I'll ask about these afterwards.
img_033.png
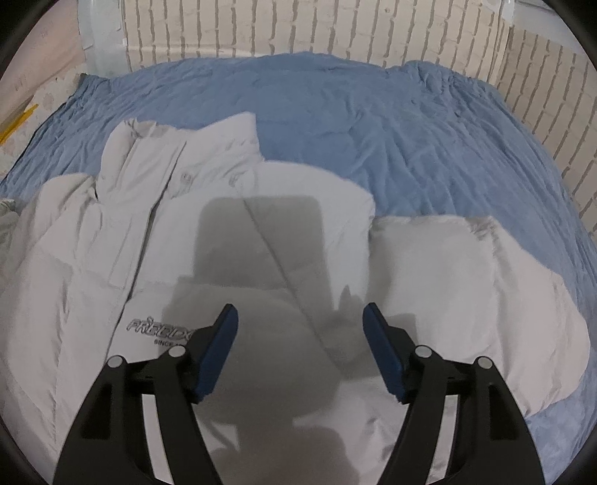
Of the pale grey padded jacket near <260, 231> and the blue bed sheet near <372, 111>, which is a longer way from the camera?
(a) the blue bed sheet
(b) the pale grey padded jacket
(a)

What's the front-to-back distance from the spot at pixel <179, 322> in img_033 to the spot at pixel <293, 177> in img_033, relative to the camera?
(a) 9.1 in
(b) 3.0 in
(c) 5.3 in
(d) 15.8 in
(b)

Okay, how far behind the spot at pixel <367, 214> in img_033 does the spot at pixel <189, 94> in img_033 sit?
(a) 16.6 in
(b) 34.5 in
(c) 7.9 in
(c)

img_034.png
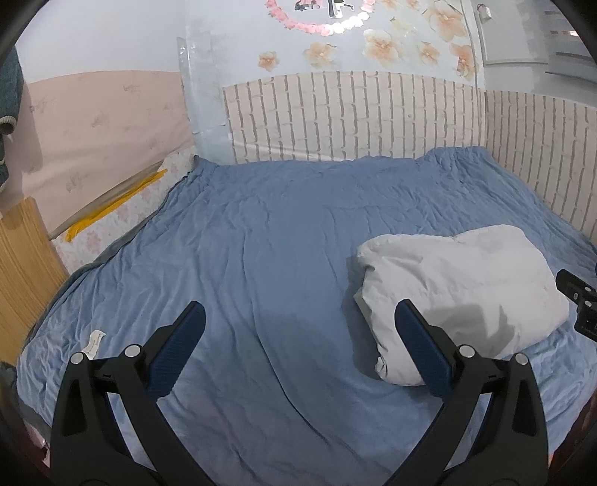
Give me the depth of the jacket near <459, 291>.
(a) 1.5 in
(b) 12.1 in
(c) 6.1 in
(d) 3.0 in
(b)

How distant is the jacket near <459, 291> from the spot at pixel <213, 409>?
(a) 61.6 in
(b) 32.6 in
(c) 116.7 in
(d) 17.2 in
(d)

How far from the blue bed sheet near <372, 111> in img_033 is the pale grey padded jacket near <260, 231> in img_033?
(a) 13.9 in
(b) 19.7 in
(a)

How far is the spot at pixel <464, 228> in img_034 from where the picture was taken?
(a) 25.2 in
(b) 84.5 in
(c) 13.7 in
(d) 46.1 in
(a)

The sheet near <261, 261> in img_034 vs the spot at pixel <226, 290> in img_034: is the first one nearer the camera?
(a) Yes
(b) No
(b)

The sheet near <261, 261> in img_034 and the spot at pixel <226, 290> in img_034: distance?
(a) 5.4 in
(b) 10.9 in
(a)

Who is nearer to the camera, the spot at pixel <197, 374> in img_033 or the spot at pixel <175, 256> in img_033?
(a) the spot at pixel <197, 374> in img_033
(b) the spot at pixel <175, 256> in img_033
(a)

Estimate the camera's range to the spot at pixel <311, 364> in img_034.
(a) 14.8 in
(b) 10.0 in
(a)

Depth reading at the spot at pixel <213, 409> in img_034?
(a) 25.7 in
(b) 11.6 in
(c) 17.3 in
(b)

